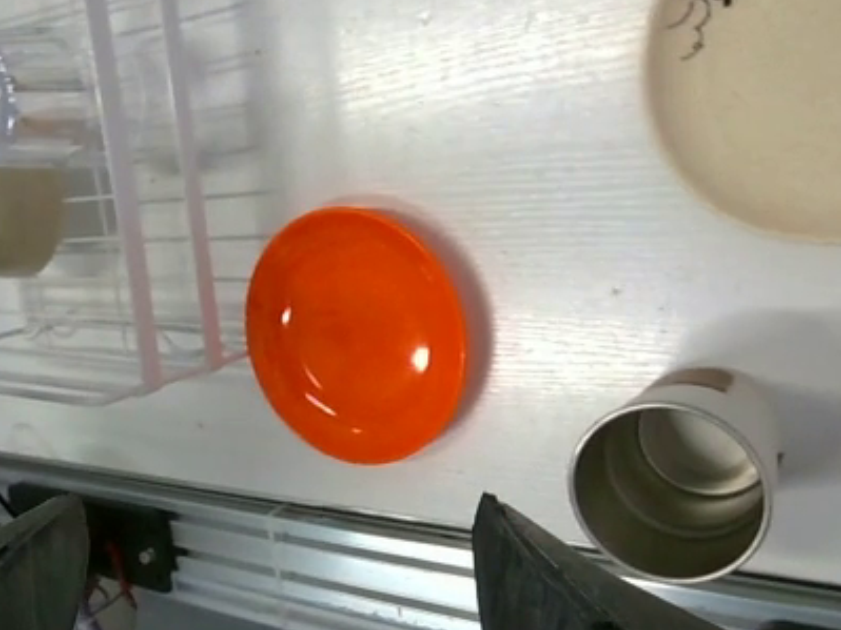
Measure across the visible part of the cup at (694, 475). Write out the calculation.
Physical size ≈ 7.8 cm
Edges: (570, 475), (776, 475)
Size in the image = 776 - 570 = 206 px
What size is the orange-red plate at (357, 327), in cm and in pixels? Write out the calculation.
Physical size ≈ 14.9 cm
Edges: (357, 209), (357, 462)
Size in the image = 462 - 209 = 253 px
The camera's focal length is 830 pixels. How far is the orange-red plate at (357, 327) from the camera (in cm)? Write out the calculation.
Depth = focal length * physical size / size in the image = 830 * 14.9 / 253 = 48.9 cm
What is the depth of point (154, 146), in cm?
54.8
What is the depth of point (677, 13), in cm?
34.8
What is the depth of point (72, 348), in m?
0.660
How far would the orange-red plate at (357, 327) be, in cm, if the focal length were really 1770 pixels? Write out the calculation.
Depth = focal length * physical size / size in the image = 1770 * 14.9 / 253 = 104.2 cm
